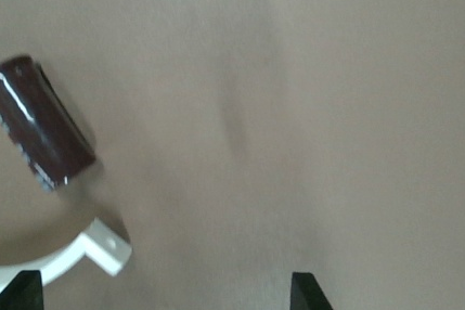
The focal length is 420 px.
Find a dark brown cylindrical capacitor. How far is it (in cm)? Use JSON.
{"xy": [14, 88], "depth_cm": 19.0}
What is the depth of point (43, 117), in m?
0.194
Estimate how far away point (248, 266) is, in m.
0.226
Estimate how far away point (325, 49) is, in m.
0.208
